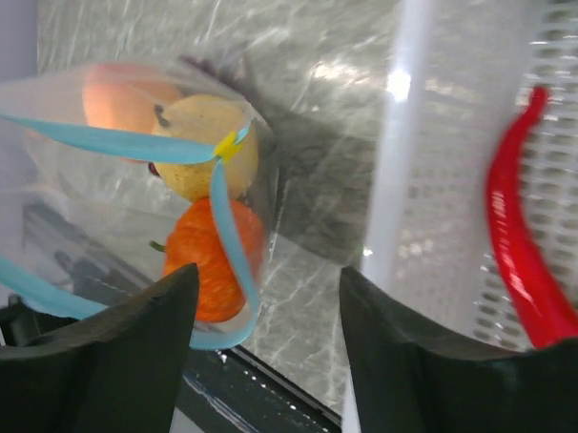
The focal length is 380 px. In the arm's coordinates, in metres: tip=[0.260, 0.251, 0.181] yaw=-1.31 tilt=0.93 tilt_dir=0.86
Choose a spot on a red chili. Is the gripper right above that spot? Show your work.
Red chili: pixel (549, 319)
Where the gripper would land: (409, 224)
Gap right in the image ≈ 0.092 m
Gap up in the image ≈ -0.041 m
Image right, in the arm's axes = (cos(yaw), sin(yaw)) = (cos(-1.31), sin(-1.31)) = (0.258, -0.966)
Image up, in the arm's axes = (-sin(yaw), cos(yaw)) = (0.966, 0.258)
Move = gap right × image right + gap up × image up = 0.092 × (0.258, -0.966) + (-0.041) × (0.966, 0.258) = (-0.016, -0.099) m
Target = tip + move = (0.260, 0.251) + (-0.016, -0.099) = (0.244, 0.152) m
Distance to move = √((-0.016)² + (-0.099)²) = 0.100 m
Lined up (within 0.02 m)? 0.100 ≥ 0.02, so no
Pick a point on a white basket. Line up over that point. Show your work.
White basket: pixel (470, 57)
Where the gripper would land: (409, 224)
Gap right in the image ≈ 0.048 m
Gap up in the image ≈ 0.098 m
Image right, in the arm's axes = (cos(yaw), sin(yaw)) = (cos(-1.31), sin(-1.31)) = (0.258, -0.966)
Image up, in the arm's axes = (-sin(yaw), cos(yaw)) = (0.966, 0.258)
Move = gap right × image right + gap up × image up = 0.048 × (0.258, -0.966) + 0.098 × (0.966, 0.258) = (0.107, -0.021) m
Target = tip + move = (0.260, 0.251) + (0.107, -0.021) = (0.367, 0.230) m
Distance to move = √(0.107² + (-0.021)²) = 0.109 m
Lined up already (within 0.02 m)? 0.109 ≥ 0.02, so no
